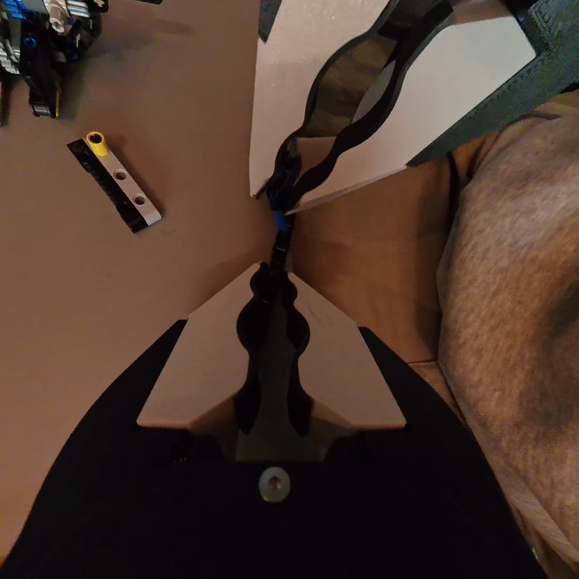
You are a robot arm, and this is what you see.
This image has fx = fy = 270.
<question>Is the blue pin near (279, 219) out past 7.9 cm from the camera? Reply YES or NO.</question>
<answer>YES</answer>
<question>Say which is more distant from the camera: the point at (296, 570) or the thin black beam near (279, 248).</question>
<answer>thin black beam near (279, 248)</answer>
<question>Is the point at (287, 240) located more distant from the camera compared to the point at (412, 178)? Reply YES or NO.</question>
<answer>NO</answer>
